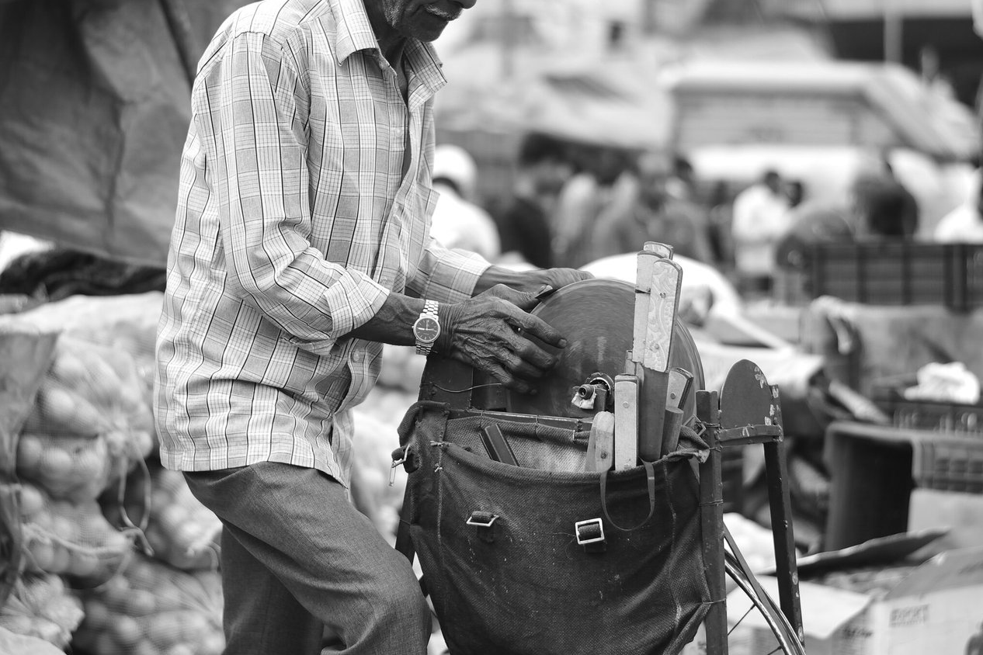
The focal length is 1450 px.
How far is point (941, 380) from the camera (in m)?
5.277
